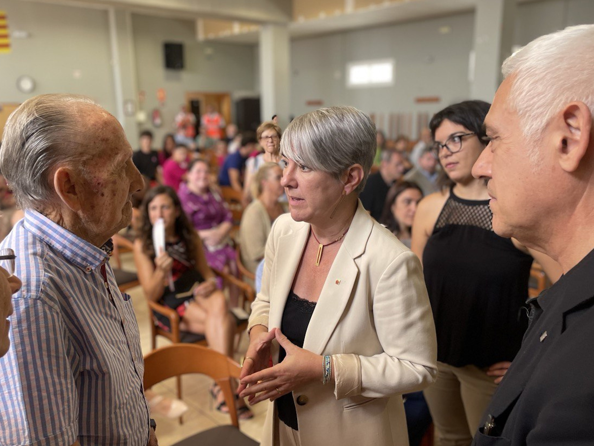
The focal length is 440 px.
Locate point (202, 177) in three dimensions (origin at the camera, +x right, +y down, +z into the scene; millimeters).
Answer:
(-887, -423, 4136)

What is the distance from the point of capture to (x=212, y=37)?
1372 centimetres

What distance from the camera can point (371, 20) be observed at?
11.0 m

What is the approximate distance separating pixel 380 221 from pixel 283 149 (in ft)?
8.25

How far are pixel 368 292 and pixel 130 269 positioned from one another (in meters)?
5.11

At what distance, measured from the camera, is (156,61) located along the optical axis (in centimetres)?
1236

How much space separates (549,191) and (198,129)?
13.1m

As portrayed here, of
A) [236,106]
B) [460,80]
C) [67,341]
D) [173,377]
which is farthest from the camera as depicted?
[236,106]

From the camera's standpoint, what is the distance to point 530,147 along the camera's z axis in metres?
0.75

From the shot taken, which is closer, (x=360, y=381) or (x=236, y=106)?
(x=360, y=381)

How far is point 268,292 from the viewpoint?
61.4 inches

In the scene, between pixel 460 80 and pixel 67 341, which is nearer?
pixel 67 341

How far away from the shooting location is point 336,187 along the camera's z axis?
4.09ft

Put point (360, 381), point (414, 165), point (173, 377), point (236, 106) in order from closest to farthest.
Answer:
point (360, 381) → point (173, 377) → point (414, 165) → point (236, 106)

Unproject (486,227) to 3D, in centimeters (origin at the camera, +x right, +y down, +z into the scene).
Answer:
(70, 2, 163)

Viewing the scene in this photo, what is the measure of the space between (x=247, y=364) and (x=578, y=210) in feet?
3.00

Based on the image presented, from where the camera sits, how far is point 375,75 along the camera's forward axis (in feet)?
40.1

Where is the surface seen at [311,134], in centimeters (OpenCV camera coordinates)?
(4, -24, 120)

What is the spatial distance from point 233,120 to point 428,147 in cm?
954

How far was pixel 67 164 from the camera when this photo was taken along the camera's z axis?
98 centimetres

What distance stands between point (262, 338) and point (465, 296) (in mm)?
837

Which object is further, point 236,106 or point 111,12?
point 236,106

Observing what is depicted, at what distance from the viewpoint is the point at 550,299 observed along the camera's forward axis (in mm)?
843
